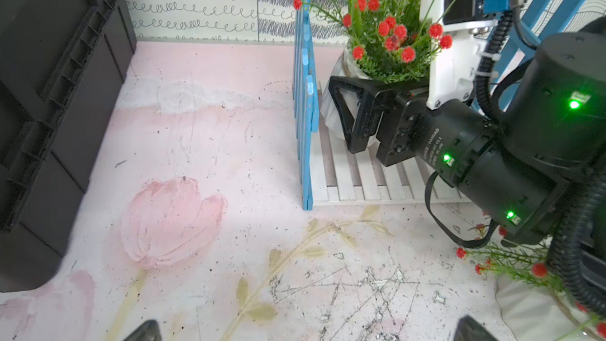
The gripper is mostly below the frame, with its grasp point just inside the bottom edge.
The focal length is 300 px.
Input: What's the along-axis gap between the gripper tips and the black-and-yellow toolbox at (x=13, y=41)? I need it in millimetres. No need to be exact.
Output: 202
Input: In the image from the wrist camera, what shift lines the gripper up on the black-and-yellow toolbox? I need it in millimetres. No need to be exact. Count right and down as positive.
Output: (-244, -63)
